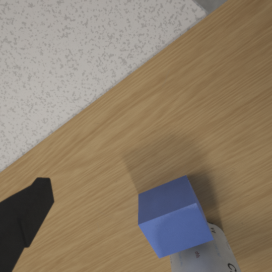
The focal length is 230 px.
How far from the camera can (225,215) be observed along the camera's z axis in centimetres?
27.7

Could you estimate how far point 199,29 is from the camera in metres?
0.20

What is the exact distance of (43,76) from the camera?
8.68 inches

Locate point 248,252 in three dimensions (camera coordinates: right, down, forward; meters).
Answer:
(0.150, 0.156, 0.300)

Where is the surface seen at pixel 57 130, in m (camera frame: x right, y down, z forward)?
(-0.082, -0.006, 0.239)

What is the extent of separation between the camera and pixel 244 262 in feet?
1.01

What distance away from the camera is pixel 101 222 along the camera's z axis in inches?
11.18

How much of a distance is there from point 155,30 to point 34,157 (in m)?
0.18

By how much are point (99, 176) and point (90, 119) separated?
0.224 ft

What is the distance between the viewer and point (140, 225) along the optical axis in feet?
0.73

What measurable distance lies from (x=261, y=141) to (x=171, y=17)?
156 mm

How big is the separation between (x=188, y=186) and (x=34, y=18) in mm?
217

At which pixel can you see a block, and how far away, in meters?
[172, 217], 0.218 meters

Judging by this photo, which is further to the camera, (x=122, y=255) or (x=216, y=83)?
(x=122, y=255)

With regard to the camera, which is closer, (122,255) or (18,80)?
(18,80)

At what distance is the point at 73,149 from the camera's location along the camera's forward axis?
247mm

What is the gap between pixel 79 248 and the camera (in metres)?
0.30
